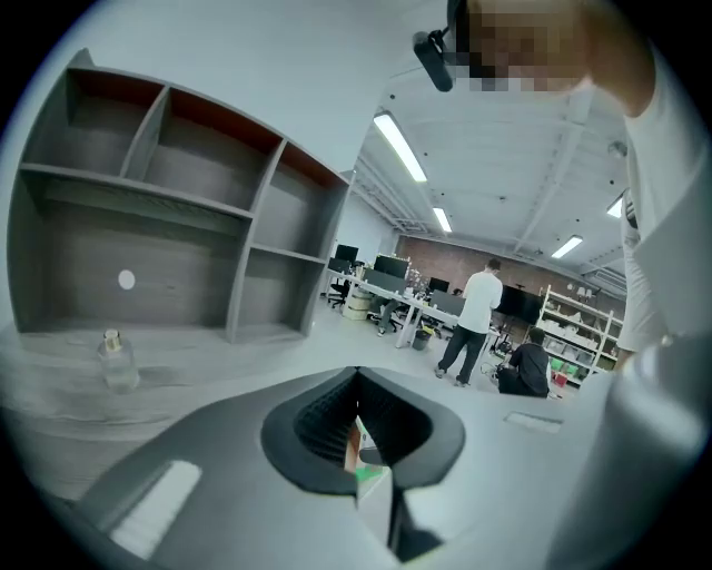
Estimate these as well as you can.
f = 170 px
The depth at the spot at (397, 360) is 2.07 metres.
The depth of the spot at (428, 265) is 4.66 metres.
Between the spot at (437, 370) and the spot at (367, 269), the one more in the foreground is the spot at (437, 370).
Of the spot at (312, 159) and the spot at (236, 356), the one in front from the camera's view is the spot at (236, 356).
The real-world distance between the spot at (312, 159) and the spot at (397, 360) is approximately 2.26 metres.
In this image, the depth of the spot at (211, 179) is roughly 0.31 metres.
